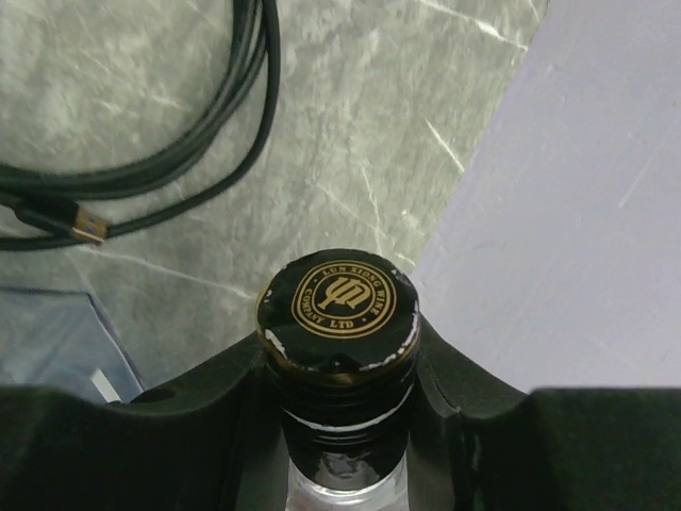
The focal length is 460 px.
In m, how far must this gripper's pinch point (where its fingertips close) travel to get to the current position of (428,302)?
0.226

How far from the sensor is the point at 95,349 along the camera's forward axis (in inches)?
6.07

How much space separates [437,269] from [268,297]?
0.282 m

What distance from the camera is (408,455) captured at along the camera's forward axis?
0.106 metres

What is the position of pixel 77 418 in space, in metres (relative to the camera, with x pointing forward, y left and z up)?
(0.042, 0.023, -0.014)

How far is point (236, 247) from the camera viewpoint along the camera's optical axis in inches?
10.10

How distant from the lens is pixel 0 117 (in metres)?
0.167

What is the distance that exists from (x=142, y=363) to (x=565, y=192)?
27.8 cm

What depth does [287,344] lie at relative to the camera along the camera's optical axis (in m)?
0.083

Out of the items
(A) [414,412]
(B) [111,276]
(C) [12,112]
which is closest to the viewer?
(A) [414,412]

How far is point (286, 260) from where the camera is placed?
284mm

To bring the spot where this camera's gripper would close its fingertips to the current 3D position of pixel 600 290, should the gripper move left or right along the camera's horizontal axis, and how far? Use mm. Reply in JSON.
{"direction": "right", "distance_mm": 158}

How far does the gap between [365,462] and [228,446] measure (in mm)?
36

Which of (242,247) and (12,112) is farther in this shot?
(242,247)

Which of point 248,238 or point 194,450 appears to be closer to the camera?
point 194,450

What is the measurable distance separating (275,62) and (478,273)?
8.29 inches

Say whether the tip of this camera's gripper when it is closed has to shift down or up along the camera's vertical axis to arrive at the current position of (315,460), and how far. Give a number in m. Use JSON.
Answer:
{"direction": "down", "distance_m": 0.025}

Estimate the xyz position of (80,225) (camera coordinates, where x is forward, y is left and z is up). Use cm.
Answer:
(19.0, 10.4, 1.2)

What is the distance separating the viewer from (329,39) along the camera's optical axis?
22.3 centimetres

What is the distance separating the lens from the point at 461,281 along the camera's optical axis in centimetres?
34.4

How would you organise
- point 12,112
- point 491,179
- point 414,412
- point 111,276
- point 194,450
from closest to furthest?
point 194,450
point 414,412
point 12,112
point 111,276
point 491,179

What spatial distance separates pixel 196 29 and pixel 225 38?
0.012 meters

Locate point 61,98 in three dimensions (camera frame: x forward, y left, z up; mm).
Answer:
(174, 103, 58)

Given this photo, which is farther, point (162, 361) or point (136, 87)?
point (162, 361)

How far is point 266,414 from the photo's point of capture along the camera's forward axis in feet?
0.316

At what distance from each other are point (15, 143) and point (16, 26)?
0.040 m

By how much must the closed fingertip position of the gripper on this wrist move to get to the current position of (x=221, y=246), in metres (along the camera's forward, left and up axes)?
(0.101, 0.066, 0.023)
